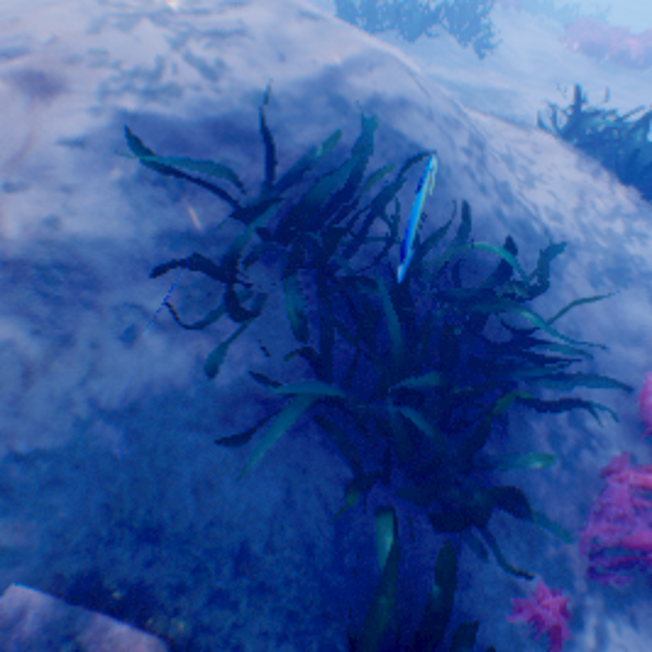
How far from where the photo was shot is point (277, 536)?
4321mm

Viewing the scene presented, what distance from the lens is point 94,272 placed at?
466cm

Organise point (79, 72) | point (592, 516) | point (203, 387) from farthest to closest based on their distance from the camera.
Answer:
point (79, 72) → point (592, 516) → point (203, 387)

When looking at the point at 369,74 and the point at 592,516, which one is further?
the point at 369,74

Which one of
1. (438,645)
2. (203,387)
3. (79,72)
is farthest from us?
(79,72)

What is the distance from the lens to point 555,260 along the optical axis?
6.65 metres

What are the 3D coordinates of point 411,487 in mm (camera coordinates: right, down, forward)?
(521, 923, 4554)

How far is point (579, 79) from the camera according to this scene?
16.8 meters

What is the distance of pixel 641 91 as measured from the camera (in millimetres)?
16789

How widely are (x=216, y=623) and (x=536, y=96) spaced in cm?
1191

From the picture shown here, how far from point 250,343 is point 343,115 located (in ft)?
6.53

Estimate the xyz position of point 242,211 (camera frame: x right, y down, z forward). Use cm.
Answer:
(-46, -69, 475)

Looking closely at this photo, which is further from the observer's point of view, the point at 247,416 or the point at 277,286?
the point at 277,286

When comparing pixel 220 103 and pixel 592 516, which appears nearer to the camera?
pixel 592 516

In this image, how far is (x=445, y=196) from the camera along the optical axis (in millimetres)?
5896

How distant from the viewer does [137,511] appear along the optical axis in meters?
4.14

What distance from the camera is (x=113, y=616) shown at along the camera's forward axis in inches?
147

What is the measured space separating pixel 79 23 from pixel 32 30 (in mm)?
310

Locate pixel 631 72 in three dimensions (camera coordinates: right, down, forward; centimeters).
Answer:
(743, -618, 1773)

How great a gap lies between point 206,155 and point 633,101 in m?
13.8

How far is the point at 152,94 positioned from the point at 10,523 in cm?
294

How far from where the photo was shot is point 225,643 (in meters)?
3.92

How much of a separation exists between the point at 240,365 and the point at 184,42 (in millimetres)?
2570
